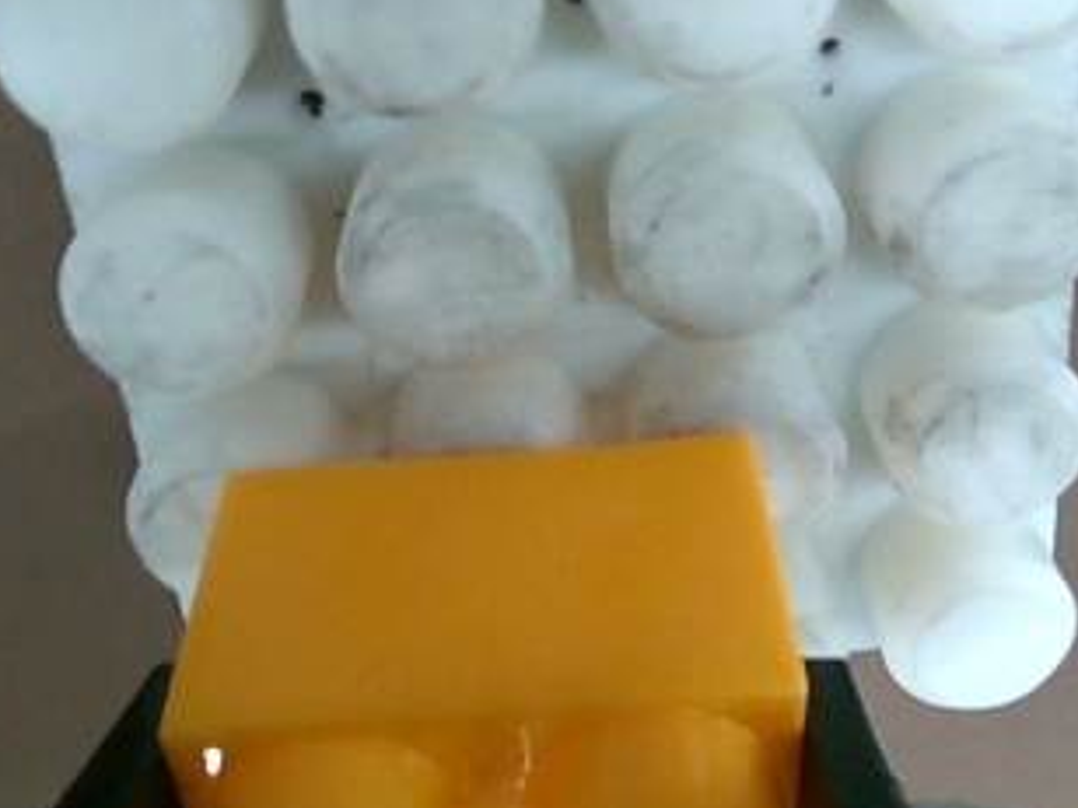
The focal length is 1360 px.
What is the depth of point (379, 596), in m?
0.140
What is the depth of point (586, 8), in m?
0.150
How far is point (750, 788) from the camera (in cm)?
12.6
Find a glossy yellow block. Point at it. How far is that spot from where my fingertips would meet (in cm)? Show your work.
Where the fingertips would meet: at (506, 716), depth ≈ 16.4 cm
Glossy yellow block: at (477, 676), depth ≈ 13.2 cm
Forward = object depth - fingertip depth = 13.2 - 16.4 = -3.2 cm
Right of the fingertips ≈ -0.1 cm
Down from the fingertips ≈ -1.6 cm
Straight-line distance = sqrt(forward^2 + right^2 + down^2) = sqrt((-3.2)^2 + (-0.1)^2 + (-1.6)^2) = 3.6 cm
